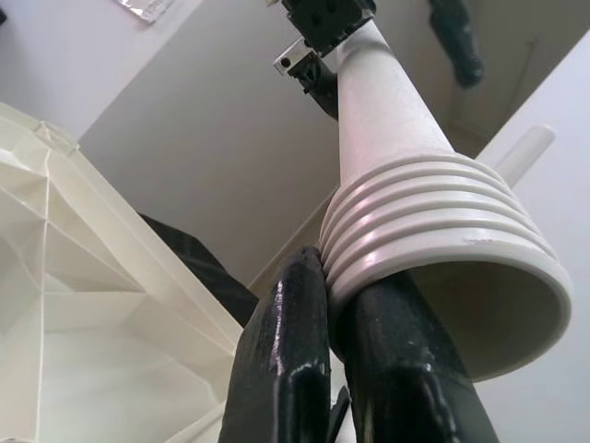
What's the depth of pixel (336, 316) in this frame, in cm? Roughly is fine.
Maybe 7 centimeters.
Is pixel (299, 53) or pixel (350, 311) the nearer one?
Pixel (350, 311), by the look of it.
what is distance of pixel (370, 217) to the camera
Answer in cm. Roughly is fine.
Depth: 7 centimeters.
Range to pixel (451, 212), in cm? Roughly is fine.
Depth: 7 centimeters.
